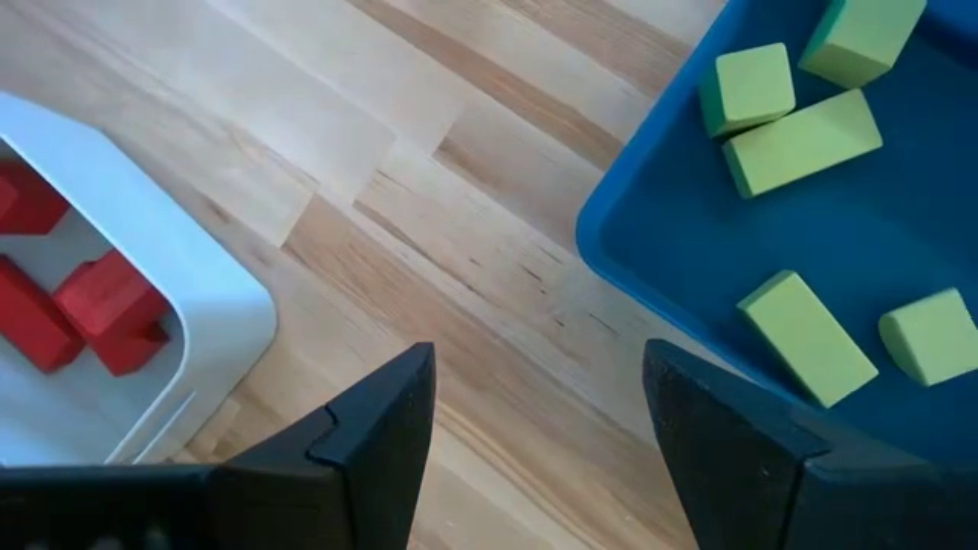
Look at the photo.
Determine whether the yellow-green block @ (x=789, y=315) is narrower than 1.2 centimeters.
(A) Yes
(B) No
(B)
So how long's the yellow-green block @ (x=789, y=315)?
(A) 4 centimeters
(B) 6 centimeters
(B)
How far off is the white tray @ (x=83, y=417) from the small yellow-green cube @ (x=928, y=330)?
(A) 23 centimeters
(B) 45 centimeters
(C) 86 centimeters
(B)
How far is the white tray from where the picture was taken?
(A) 29 centimeters
(B) 59 centimeters
(C) 122 centimeters
(A)
